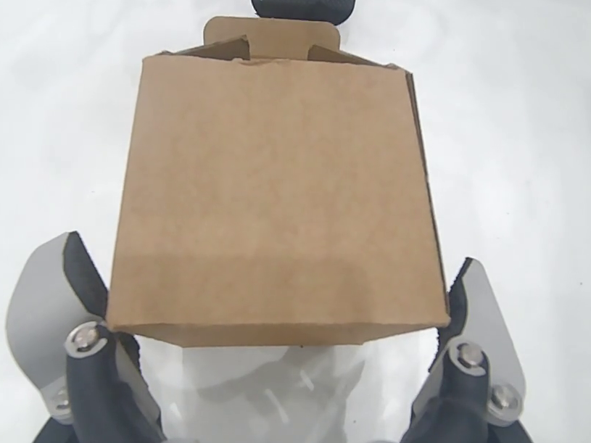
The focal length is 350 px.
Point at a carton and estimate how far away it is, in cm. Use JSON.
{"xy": [275, 196], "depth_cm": 8.7}
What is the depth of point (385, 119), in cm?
10.0
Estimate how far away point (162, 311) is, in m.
0.075
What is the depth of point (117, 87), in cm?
19.6
